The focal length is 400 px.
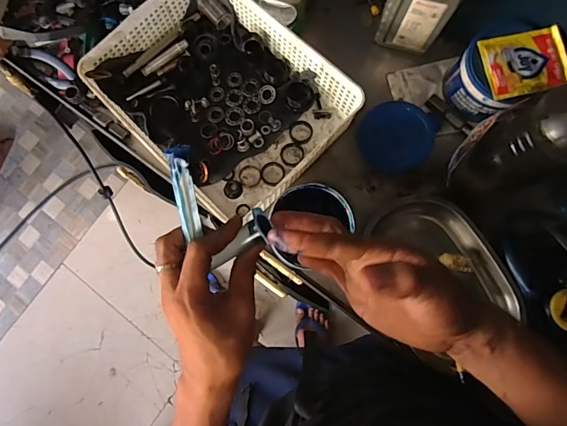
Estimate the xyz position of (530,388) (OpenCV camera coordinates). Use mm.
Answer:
(187, 131, 332)

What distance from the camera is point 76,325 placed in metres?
1.390

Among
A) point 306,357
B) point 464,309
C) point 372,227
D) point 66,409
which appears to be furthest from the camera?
point 66,409

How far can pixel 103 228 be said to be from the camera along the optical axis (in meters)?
1.437

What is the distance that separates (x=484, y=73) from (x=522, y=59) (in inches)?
1.99

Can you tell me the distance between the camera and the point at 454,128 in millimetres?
582

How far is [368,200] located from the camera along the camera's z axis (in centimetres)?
57.7

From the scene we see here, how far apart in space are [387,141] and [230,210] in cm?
24.8

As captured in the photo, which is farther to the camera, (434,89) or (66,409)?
(66,409)

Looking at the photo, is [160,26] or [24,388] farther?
[24,388]

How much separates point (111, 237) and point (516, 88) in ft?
4.426

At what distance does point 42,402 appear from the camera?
4.361 ft

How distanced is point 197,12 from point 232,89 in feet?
0.461

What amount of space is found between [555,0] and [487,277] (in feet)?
1.123

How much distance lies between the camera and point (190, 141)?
1.872ft

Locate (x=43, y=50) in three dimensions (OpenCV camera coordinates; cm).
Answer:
(-38.2, -25.9, 58.5)

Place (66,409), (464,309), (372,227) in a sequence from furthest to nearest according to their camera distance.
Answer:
(66,409)
(372,227)
(464,309)

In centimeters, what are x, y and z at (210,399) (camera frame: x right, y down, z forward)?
(-6.2, 15.2, 33.8)

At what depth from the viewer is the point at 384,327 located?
358 mm

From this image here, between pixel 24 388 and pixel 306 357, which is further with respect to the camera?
pixel 24 388

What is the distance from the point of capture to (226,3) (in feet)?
1.867

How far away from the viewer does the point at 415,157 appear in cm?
56.8

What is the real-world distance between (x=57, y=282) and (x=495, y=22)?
1479 mm
